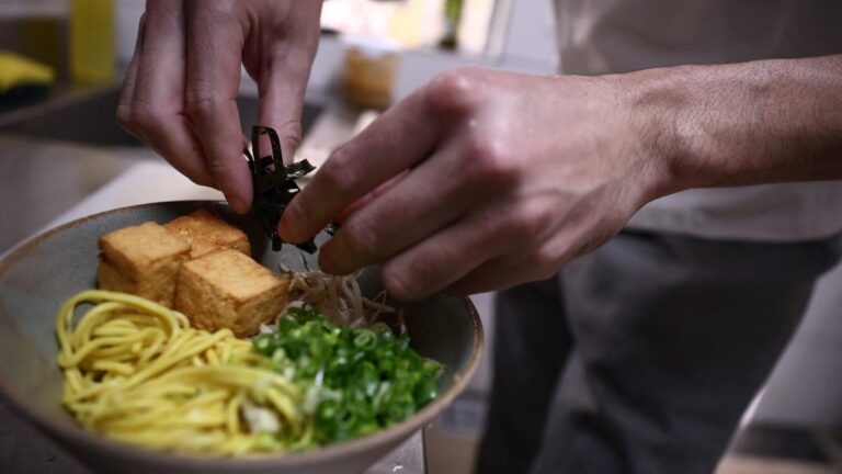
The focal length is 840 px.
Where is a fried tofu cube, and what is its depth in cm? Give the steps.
Location: (229, 292)
Opposite edges: (177, 288), (285, 298)
Size in the image = √((285 - 177)² + (298 - 288)²) = 108 px
Actual size ≈ 4.2 cm
Depth = focal length · actual size / size in the image = 840 · 4.2 / 108 = 32.7 cm
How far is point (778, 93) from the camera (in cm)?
32.8
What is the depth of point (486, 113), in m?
0.268
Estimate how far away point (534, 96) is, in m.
0.278
